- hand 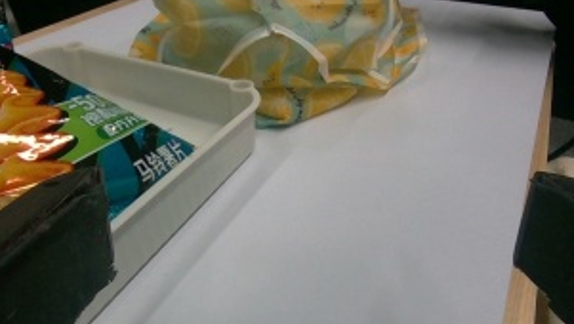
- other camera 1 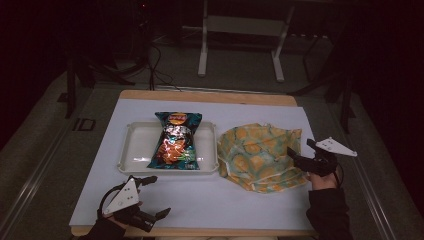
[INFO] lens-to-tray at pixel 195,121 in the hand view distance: 31 cm
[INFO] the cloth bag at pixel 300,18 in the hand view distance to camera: 29 cm
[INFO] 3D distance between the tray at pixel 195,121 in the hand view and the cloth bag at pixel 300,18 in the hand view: 11 cm
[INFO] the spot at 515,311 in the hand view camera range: 19 cm
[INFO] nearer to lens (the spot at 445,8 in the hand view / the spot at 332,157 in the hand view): the spot at 332,157 in the hand view
